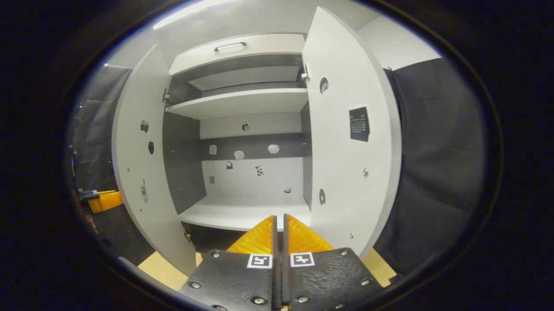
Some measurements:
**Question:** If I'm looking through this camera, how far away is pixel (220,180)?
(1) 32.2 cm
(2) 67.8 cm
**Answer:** (2)

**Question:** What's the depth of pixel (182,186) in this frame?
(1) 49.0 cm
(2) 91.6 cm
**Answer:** (1)

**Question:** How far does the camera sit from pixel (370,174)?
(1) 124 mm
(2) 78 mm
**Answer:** (1)

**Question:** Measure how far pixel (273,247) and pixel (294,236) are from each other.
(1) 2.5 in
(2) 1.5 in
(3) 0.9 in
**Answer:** (3)

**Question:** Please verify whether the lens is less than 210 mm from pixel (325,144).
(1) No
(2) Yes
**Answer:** (1)

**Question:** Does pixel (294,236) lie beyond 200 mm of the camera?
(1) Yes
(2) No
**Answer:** (2)

